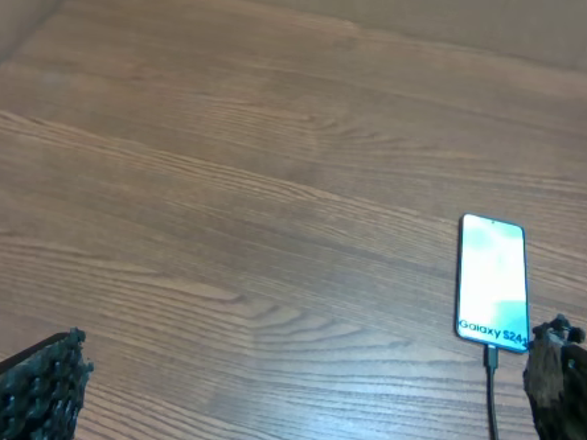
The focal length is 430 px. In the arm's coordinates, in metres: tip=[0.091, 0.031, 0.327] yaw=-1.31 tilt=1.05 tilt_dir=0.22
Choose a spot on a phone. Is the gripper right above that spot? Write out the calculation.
Phone: at (493, 323)
Where the gripper would land: below the image
Error right in the image ≈ 0.246 m
Error up in the image ≈ 0.128 m
Image right, in the arm's axes = (cos(yaw), sin(yaw)) = (cos(-1.31), sin(-1.31)) = (0.258, -0.966)
Image up, in the arm's axes = (-sin(yaw), cos(yaw)) = (0.966, 0.258)
Move = error right · image right + error up · image up = 0.246 · (0.258, -0.966) + 0.128 · (0.966, 0.258) = (0.187, -0.205) m
Target = tip + move = (0.091, 0.031) + (0.187, -0.205) = (0.278, -0.174) m
Length of the move = √(0.187² + (-0.205)²) = 0.277 m
Lined up (within 0.02 m)? 0.277 ≥ 0.02, so no
